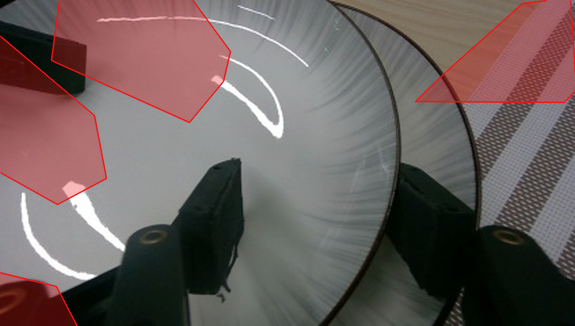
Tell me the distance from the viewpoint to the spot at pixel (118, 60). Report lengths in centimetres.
16.6 centimetres.
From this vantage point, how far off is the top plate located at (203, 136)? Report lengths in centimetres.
14.3 centimetres.
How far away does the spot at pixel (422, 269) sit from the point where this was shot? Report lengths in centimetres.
7.3 centimetres.
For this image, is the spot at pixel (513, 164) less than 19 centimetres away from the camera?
Yes.
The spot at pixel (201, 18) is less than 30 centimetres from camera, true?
Yes.
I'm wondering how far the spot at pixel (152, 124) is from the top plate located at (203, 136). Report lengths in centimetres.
3.1 centimetres.
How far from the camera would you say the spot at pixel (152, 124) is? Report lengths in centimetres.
15.1 centimetres.
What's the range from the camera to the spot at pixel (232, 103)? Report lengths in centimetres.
14.8 centimetres.
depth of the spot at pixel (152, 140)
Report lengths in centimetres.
14.5 centimetres.
